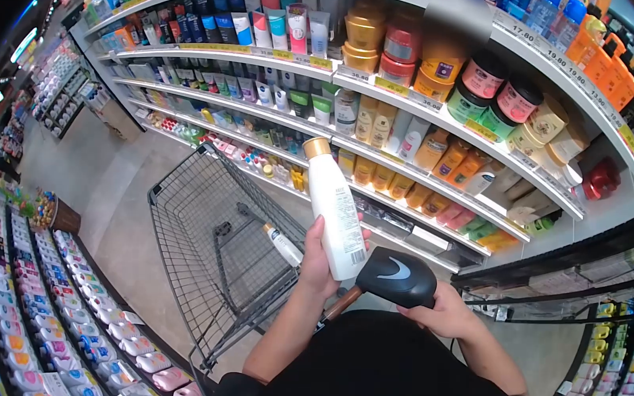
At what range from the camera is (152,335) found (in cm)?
120.5

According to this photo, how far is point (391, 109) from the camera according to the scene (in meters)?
0.657

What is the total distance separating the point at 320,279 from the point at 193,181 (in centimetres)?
89.7

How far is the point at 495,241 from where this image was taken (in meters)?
0.903

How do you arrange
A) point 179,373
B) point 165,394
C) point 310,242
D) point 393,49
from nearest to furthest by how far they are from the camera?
point 310,242
point 393,49
point 165,394
point 179,373

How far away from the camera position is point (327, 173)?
37.4cm

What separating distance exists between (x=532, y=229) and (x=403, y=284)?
2.664 ft

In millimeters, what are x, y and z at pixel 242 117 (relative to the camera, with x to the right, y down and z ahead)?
(-382, -420, 1167)

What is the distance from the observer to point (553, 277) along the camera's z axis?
0.510m

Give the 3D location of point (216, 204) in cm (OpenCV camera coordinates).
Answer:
(-49.1, 2.4, 111.7)

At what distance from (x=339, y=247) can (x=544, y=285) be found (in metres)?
0.893

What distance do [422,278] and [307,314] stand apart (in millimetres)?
188

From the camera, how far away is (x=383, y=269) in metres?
0.296

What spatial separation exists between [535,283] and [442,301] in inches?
29.93

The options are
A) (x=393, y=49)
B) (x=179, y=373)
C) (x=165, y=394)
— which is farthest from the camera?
(x=179, y=373)

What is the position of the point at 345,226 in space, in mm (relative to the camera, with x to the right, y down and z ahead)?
(43, 42, 364)

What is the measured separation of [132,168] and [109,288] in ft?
3.514

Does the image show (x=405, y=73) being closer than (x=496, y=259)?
Yes

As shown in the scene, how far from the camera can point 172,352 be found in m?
1.180

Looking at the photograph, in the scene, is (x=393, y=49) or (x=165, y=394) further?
(x=165, y=394)

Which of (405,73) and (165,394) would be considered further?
(165,394)

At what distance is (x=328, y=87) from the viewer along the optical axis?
749mm

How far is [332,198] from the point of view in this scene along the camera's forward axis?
365mm
